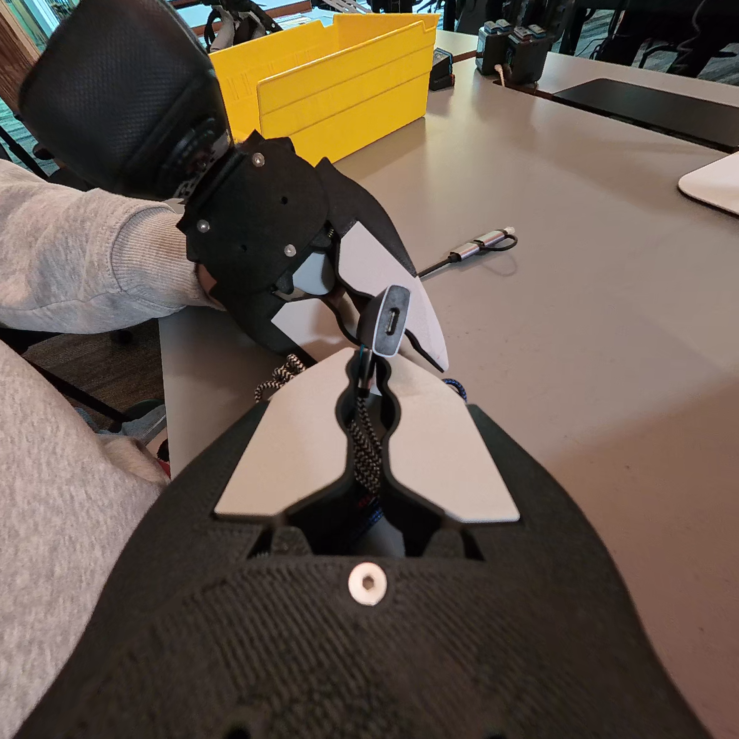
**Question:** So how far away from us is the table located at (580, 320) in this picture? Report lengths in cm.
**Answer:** 22.1cm

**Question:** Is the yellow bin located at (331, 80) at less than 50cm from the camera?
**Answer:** yep

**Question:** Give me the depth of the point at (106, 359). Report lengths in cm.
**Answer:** 128.7cm

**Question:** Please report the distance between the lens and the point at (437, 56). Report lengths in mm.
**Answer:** 523mm

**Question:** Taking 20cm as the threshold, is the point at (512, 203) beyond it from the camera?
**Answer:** yep

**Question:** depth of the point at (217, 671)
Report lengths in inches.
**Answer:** 1.6in

